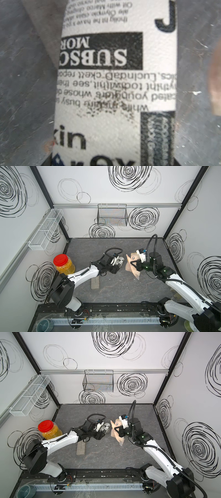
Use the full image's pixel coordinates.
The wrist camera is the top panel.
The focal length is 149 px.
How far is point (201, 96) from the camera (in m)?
0.25
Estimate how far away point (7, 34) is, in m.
0.21
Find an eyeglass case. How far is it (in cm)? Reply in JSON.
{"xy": [115, 83], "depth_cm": 6.5}
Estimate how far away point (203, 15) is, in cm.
28.8
